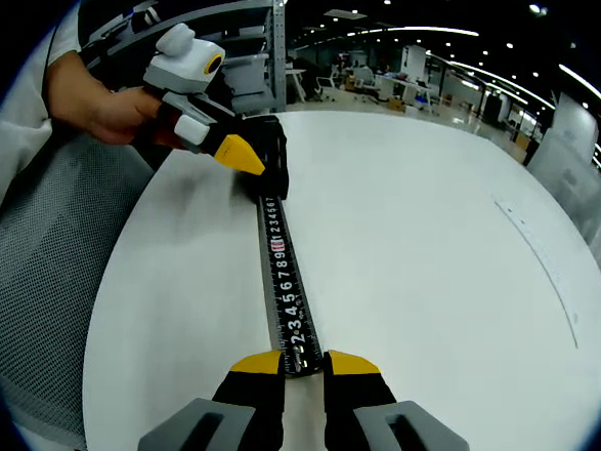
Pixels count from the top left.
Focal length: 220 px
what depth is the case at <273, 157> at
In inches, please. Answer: ~9.0 in
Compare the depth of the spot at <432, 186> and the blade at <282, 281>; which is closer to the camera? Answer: the blade at <282, 281>
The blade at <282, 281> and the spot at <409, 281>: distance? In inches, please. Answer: ~4.0 in
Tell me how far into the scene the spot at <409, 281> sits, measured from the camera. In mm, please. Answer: ~156 mm
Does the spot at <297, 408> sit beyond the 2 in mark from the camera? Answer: yes
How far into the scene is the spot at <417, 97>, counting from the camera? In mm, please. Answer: ~3513 mm
